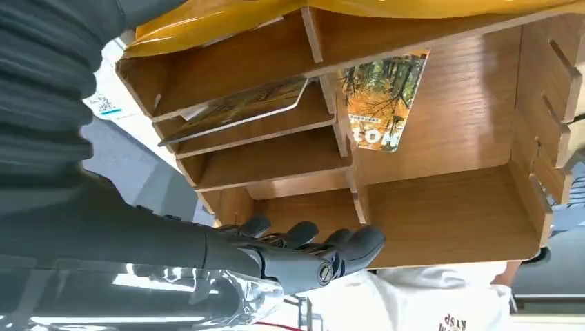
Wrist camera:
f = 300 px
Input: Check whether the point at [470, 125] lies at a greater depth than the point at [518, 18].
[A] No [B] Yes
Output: B
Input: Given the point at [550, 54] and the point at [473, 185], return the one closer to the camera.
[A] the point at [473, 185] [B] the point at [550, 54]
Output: B
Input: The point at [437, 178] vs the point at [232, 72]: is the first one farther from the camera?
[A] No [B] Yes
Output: B
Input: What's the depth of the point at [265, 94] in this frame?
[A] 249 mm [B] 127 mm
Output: B
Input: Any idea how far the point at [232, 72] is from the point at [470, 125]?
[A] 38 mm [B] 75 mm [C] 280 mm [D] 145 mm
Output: D
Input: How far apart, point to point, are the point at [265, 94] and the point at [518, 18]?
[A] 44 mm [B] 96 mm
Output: B
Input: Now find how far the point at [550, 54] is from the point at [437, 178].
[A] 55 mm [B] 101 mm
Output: B
